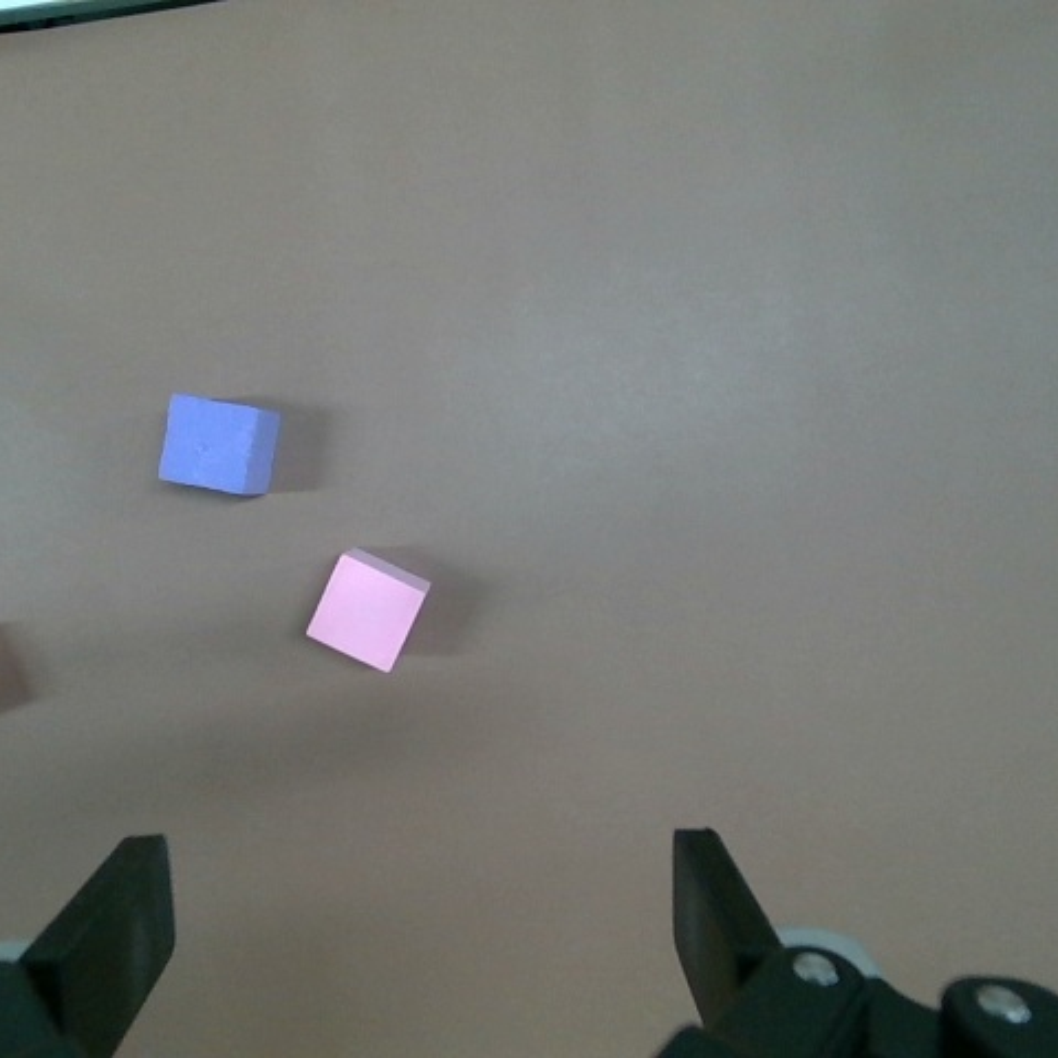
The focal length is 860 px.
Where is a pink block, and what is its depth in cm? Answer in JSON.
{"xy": [371, 605], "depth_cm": 57.0}
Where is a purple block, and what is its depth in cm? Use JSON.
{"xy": [219, 446], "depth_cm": 55.9}
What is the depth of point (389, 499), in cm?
62.5
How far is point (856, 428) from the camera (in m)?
0.62
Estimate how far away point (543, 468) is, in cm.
62.2
